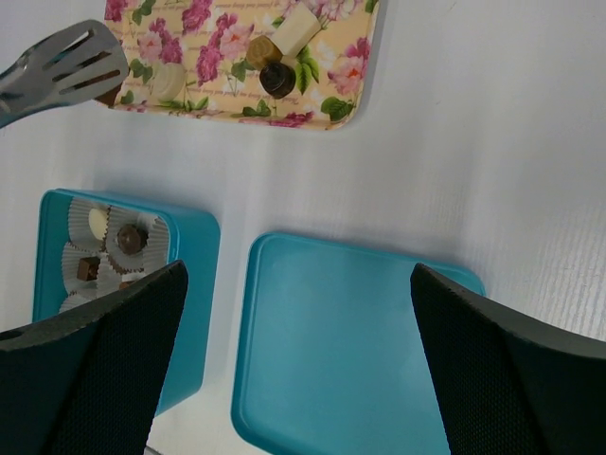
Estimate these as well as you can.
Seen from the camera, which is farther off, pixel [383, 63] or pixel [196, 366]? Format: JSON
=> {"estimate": "pixel [196, 366]"}
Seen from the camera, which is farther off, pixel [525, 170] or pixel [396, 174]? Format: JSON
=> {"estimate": "pixel [396, 174]"}
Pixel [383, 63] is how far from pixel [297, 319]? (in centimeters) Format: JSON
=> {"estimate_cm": 21.2}
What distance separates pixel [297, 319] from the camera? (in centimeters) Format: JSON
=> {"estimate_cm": 31.0}
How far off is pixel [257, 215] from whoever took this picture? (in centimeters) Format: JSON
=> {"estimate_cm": 32.4}
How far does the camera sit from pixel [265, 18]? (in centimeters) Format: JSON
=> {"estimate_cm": 31.0}
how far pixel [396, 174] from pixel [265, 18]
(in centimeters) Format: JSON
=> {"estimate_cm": 17.4}
